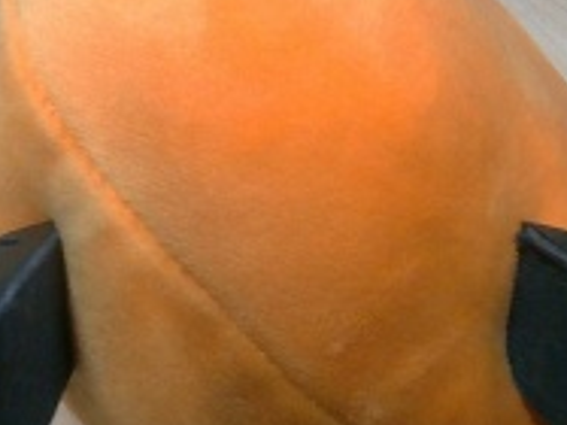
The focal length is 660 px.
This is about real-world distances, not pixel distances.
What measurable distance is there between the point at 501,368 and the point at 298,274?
0.03 meters

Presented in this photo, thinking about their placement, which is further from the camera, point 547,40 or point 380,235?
point 547,40

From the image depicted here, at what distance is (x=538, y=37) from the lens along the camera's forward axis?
0.999 ft

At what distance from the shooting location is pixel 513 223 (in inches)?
3.74

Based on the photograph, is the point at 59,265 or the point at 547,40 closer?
the point at 59,265

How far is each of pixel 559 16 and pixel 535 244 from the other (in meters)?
0.27

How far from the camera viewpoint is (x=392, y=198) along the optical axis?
0.08 meters

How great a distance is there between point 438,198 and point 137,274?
0.04 metres

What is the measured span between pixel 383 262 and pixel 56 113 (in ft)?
0.15

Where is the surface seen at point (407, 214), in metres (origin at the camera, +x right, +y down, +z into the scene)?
(0.015, 0.000, 0.084)

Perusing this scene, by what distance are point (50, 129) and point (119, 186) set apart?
0.040 feet

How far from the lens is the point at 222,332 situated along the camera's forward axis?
0.262ft

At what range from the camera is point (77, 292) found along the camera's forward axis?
0.09m

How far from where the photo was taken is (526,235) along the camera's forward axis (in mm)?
93

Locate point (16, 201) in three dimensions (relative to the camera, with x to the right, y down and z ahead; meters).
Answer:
(-0.038, -0.002, 0.090)

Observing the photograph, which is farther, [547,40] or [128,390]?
[547,40]

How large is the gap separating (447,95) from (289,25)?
0.072 feet

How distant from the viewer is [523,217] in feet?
0.32

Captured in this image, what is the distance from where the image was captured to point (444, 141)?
86 millimetres

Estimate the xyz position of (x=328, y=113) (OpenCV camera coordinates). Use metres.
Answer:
(0.005, -0.012, 0.081)

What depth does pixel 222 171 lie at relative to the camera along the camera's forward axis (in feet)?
0.26
